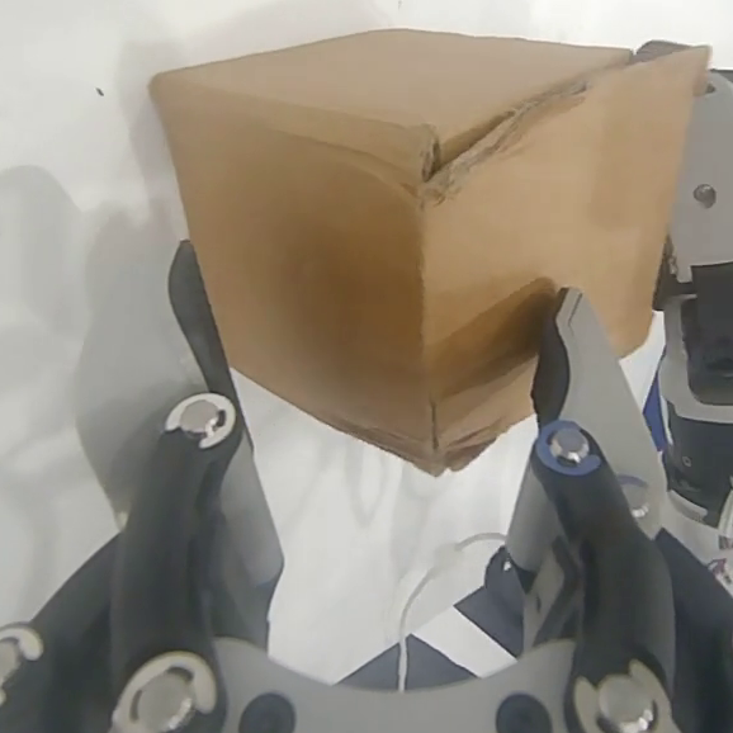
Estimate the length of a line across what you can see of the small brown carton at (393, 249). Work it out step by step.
Real size ≈ 12.0 cm
Edges: (190, 238), (659, 265)
Size in the image = √((659 - 190)² + (265 - 238)²) = 470 px
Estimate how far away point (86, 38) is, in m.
0.12
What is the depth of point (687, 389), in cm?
19.8
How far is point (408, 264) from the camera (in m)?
0.10
